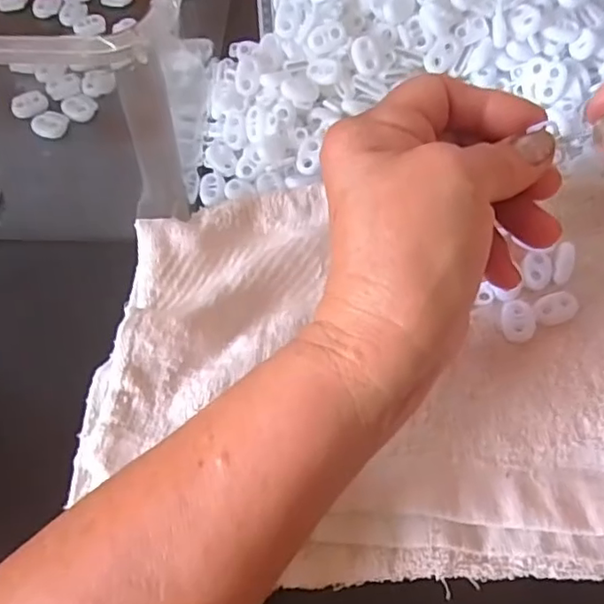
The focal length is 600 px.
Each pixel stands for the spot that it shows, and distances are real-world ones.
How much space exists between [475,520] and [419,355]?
0.091 m

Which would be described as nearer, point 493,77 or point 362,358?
point 362,358

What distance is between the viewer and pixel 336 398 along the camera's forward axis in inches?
7.70

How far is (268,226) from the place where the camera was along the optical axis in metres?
0.322

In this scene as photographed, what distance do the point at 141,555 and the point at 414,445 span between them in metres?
0.123

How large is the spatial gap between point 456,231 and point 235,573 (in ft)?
0.432

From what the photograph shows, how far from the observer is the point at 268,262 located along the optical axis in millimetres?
301

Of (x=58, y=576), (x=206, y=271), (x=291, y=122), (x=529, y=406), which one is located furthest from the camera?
(x=291, y=122)

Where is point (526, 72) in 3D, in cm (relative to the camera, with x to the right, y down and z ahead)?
(12.9, -13.2, 34.5)

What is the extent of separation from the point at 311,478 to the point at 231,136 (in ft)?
0.738

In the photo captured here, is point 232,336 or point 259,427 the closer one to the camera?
point 259,427

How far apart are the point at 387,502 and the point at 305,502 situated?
0.063 metres

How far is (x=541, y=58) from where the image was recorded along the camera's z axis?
0.341m

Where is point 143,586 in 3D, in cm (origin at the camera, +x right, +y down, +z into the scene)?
(-5.0, 8.9, 18.9)

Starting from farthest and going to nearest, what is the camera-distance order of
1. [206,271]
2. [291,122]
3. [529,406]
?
[291,122] → [206,271] → [529,406]

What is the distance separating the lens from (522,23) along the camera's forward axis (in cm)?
33.5

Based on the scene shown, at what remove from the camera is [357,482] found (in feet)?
0.850

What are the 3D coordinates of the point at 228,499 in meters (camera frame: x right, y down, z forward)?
(-0.023, 0.063, 0.193)

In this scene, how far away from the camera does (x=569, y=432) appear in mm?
264

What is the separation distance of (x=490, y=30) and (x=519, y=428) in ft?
0.739

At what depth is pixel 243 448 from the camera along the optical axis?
19.5cm

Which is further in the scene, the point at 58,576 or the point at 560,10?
the point at 560,10

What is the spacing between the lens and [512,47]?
0.343 metres
